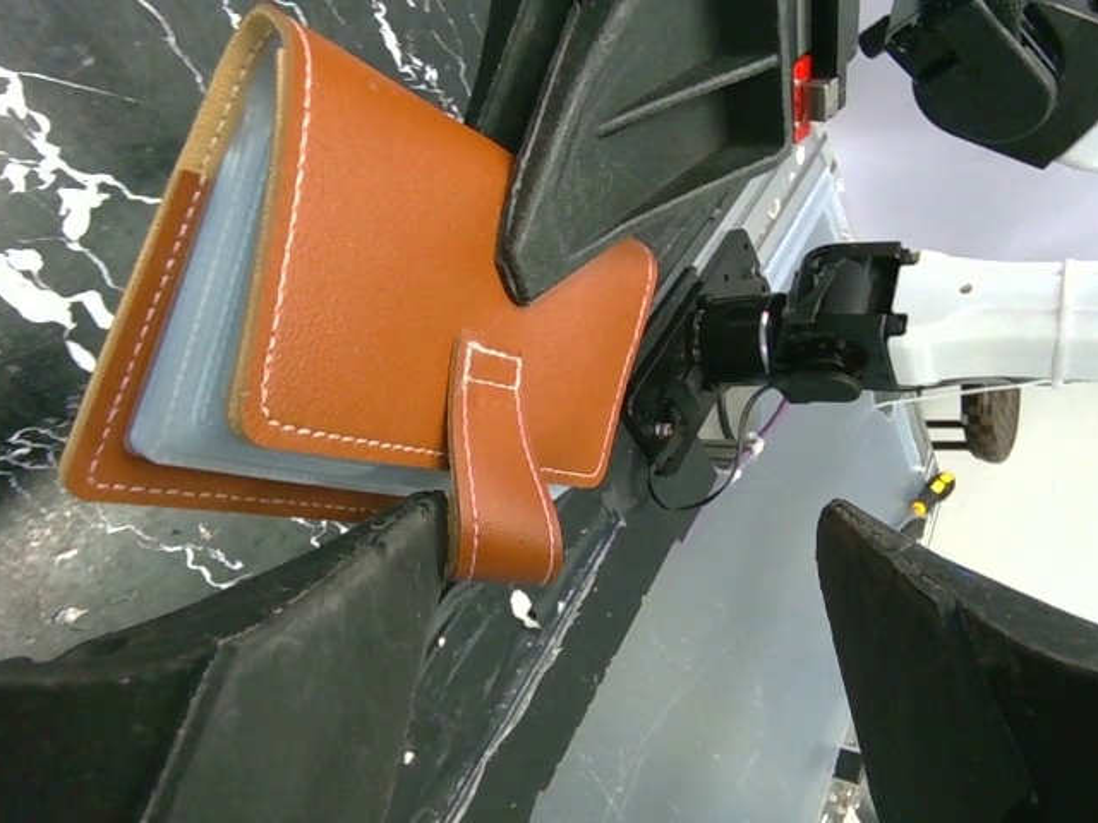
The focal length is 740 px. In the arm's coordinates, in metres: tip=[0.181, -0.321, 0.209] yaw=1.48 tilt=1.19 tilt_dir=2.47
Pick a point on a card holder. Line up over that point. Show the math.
Card holder: pixel (333, 376)
Where the gripper would land: (194, 470)
Gap right in the picture ~ -0.054 m, ignoring height (the point only appears right of the landing spot because of the viewpoint)
Gap up in the picture ~ 0.024 m
Picture right, in the arm's axes = (cos(yaw), sin(yaw)) = (cos(1.48), sin(1.48)) = (0.091, 0.996)
Picture up, in the arm's axes = (-sin(yaw), cos(yaw)) = (-0.996, 0.091)
Move = gap right * picture right + gap up * picture up = -0.054 * (0.091, 0.996) + 0.024 * (-0.996, 0.091) = (-0.029, -0.052) m
New position = tip + move = (0.181, -0.321) + (-0.029, -0.052) = (0.152, -0.373) m
Distance to move = sqrt((-0.029)**2 + (-0.052)**2) = 0.060 m
Lined up before moving (within 0.02 m)? 0.060 >= 0.02, so no
